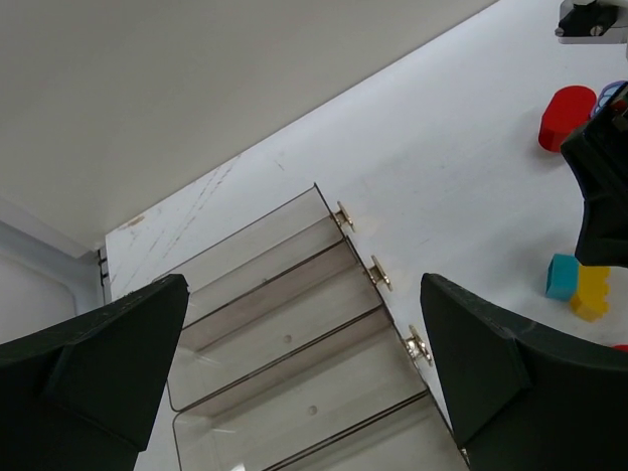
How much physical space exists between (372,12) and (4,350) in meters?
0.55

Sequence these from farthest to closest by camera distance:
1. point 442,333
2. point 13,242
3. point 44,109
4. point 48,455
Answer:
point 13,242 > point 44,109 > point 442,333 > point 48,455

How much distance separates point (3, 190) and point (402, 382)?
54.0 cm

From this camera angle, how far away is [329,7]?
48.0cm

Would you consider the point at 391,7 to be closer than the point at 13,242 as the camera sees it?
Yes

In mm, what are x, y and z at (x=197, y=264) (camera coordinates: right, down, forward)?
(-153, 38, 519)

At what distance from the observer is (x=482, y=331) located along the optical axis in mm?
94

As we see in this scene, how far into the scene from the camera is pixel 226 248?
51.5cm

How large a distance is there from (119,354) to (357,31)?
0.52 meters

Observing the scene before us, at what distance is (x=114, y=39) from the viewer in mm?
421

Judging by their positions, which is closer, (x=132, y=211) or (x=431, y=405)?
(x=431, y=405)

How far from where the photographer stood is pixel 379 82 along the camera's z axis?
22.19 inches

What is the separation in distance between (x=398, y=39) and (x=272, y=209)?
29.7cm

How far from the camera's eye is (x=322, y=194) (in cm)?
50.3

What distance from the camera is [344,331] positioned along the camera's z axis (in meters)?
0.41

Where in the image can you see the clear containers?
(282, 344)

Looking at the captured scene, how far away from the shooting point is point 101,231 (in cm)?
61.0

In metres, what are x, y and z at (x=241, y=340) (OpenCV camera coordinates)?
(-0.083, 0.119, 0.445)
